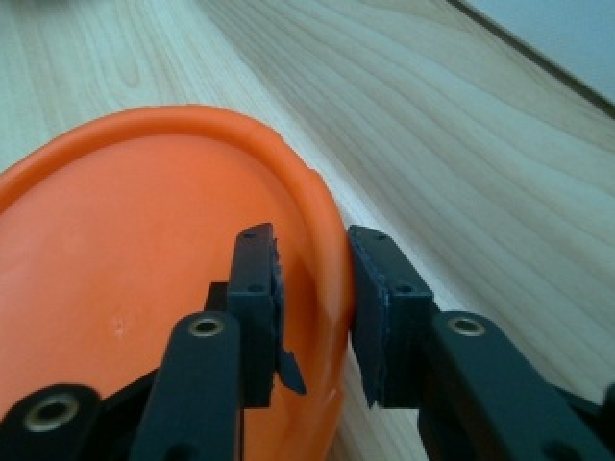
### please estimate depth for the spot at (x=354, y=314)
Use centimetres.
8.9cm

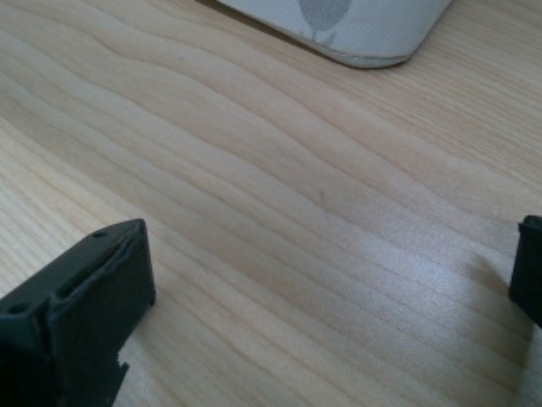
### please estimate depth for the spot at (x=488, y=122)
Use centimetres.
11.6cm

